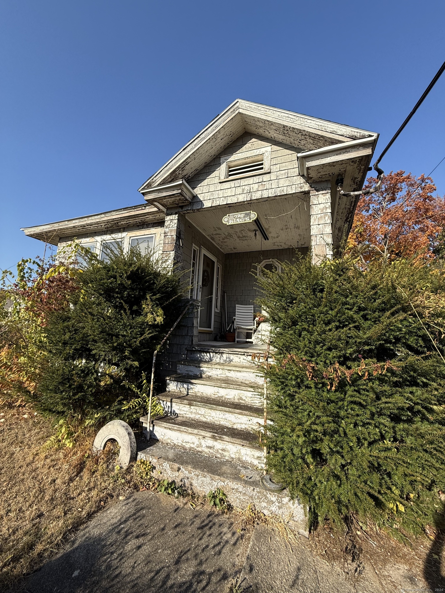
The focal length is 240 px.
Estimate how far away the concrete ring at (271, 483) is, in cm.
234.2
